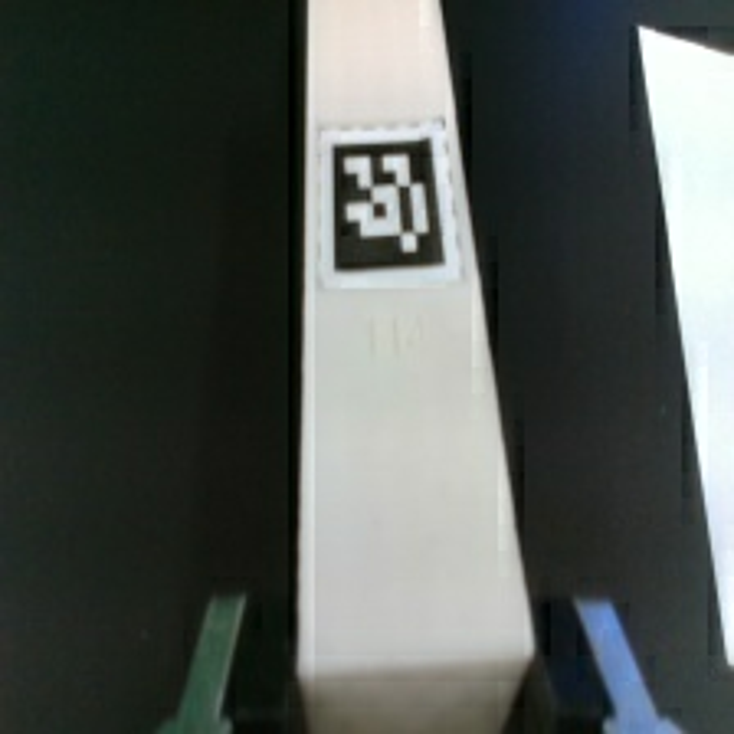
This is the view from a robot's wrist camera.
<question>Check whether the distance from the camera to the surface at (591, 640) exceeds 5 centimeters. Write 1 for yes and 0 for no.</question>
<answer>1</answer>
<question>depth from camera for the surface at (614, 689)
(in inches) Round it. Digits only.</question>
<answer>3</answer>
